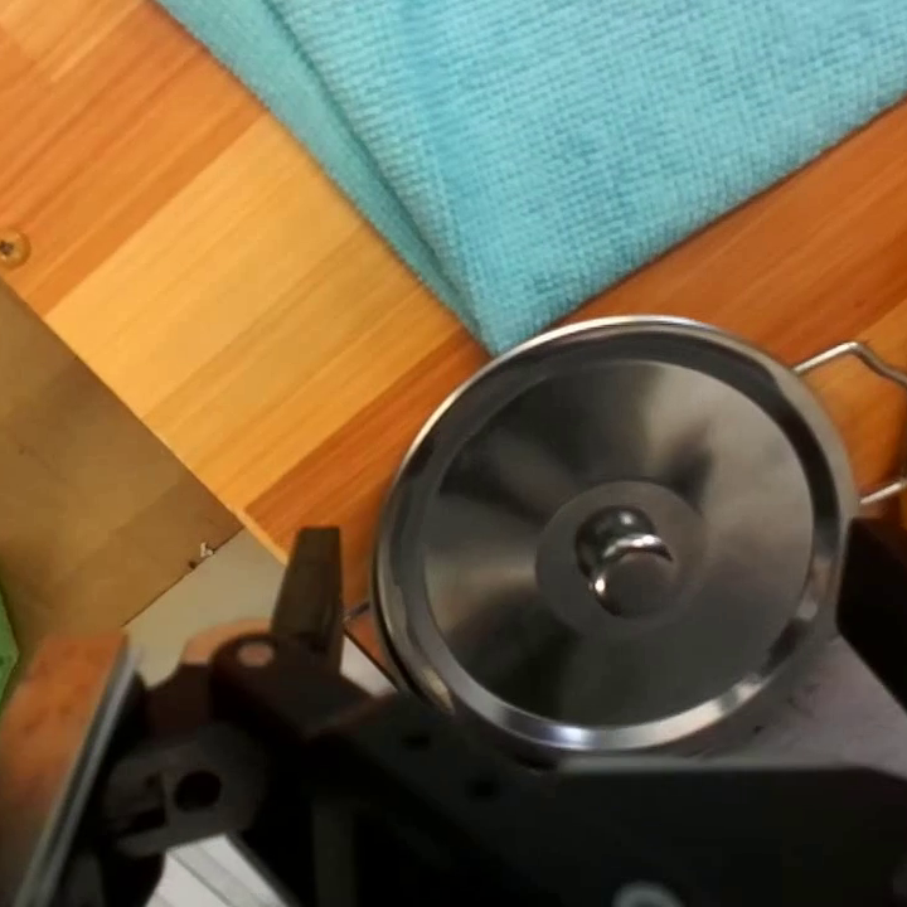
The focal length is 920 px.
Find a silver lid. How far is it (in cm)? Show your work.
Position in the image: (621, 501)
Edges: (569, 750), (659, 319)
Apparent span = sqrt((659 - 569)**2 + (750 - 319)**2) = 440 px
Actual span ~ 10.2 cm
Depth = focal length * actual span / apparent span = 920 * 10.2 / 440 = 21.3 cm
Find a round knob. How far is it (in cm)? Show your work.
Position in the image: (626, 562)
Edges: (605, 510), (648, 613)
Apparent span = sqrt((648 - 605)**2 + (613 - 510)**2) = 112 px
Actual span ~ 2.7 cm
Depth = focal length * actual span / apparent span = 920 * 2.7 / 112 = 22.2 cm
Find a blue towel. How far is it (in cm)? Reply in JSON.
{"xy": [537, 134], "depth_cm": 18.7}
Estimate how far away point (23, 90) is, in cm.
18.9
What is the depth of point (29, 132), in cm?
19.2
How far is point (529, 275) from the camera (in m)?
0.191
